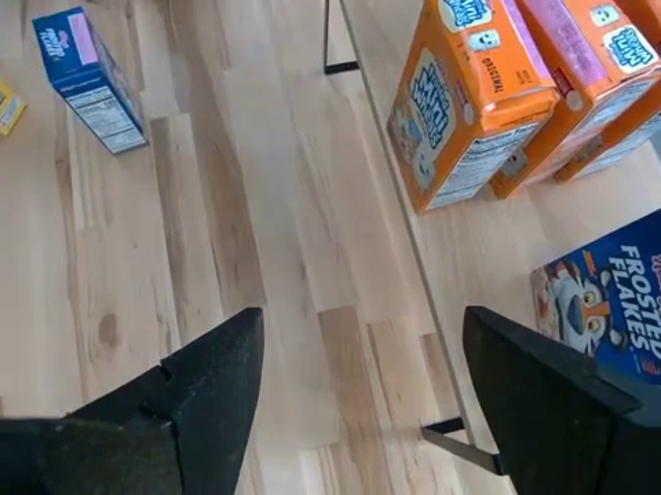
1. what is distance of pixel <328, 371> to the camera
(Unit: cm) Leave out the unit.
42.0
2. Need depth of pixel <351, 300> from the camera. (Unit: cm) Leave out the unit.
44.1
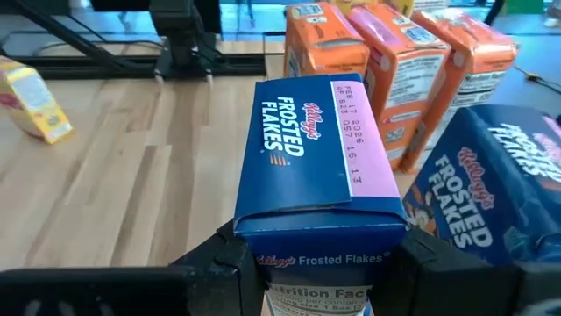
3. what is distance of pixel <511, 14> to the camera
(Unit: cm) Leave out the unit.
329.5
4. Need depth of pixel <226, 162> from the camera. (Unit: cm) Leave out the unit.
46.6
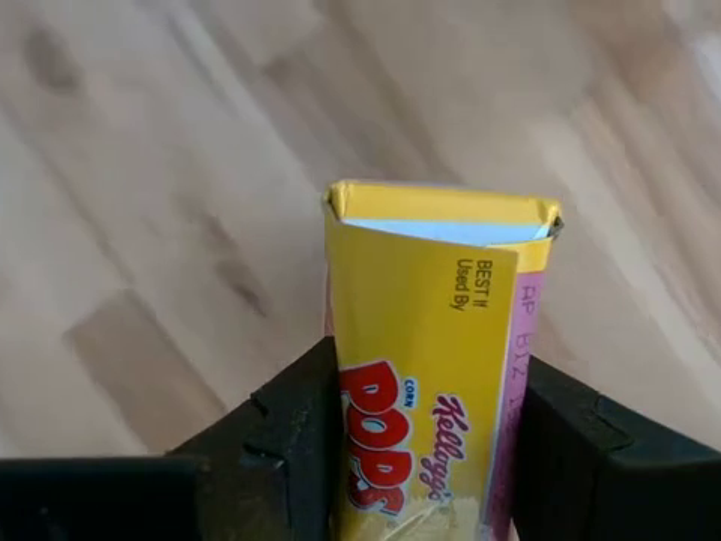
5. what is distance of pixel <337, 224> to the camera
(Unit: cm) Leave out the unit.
7.4
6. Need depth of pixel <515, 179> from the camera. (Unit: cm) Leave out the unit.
21.0
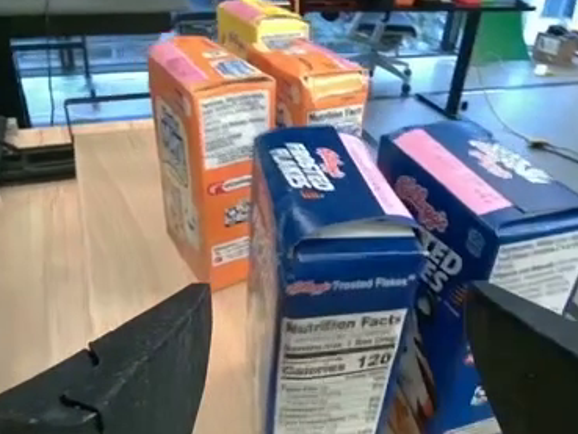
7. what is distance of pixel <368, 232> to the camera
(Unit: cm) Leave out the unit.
13.3
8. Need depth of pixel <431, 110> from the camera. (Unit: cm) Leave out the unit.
341.5
